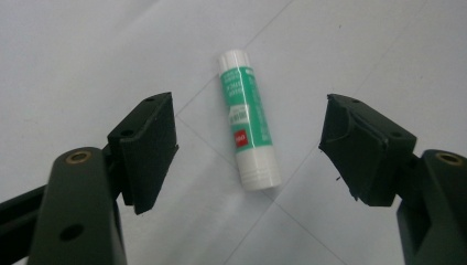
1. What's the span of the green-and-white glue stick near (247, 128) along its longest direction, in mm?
97 mm.
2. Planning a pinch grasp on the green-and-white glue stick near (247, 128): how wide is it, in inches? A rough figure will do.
1 in.
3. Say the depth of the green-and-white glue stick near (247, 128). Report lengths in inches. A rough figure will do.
6 in.
